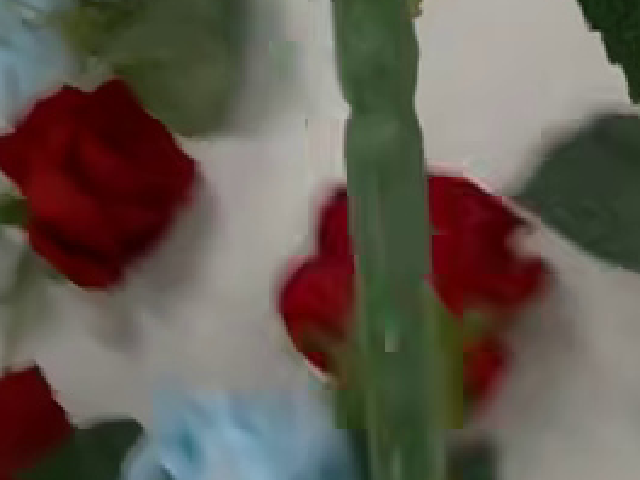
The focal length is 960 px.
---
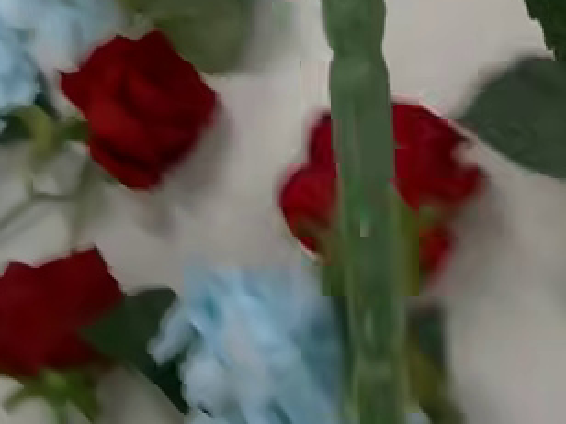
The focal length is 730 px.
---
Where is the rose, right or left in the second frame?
left
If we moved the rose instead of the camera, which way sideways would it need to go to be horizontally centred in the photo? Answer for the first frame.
right
